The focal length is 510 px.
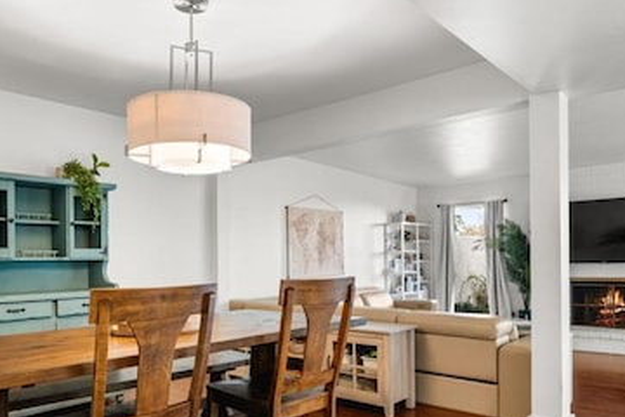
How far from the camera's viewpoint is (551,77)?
3.09m

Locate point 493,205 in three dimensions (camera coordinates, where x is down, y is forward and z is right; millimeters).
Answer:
(-6, 8194, 2791)

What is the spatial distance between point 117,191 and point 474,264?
6157 millimetres

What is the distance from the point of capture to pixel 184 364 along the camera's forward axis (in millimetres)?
2604

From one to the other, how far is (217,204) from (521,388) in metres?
3.15

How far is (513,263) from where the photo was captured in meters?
7.67

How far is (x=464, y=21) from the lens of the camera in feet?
7.70

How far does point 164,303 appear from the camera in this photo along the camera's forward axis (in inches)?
69.5

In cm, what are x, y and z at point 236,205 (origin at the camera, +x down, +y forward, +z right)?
(-1, 555, -84)

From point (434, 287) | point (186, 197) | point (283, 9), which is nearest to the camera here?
point (283, 9)

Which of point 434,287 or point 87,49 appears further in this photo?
point 434,287

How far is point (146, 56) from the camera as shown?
3305 millimetres

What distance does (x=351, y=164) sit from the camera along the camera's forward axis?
6907 mm

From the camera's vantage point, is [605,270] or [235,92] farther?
[605,270]

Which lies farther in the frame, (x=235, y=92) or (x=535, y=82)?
(x=235, y=92)

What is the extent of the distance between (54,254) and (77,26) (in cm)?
170

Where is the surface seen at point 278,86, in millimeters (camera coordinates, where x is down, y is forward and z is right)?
(-912, 3956, -271)

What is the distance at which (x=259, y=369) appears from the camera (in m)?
2.82

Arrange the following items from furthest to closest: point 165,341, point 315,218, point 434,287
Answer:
point 434,287 > point 315,218 > point 165,341

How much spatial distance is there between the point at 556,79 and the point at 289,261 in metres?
3.70

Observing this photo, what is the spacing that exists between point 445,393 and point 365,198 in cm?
424

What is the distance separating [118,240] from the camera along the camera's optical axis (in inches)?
173

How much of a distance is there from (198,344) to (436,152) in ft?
15.5
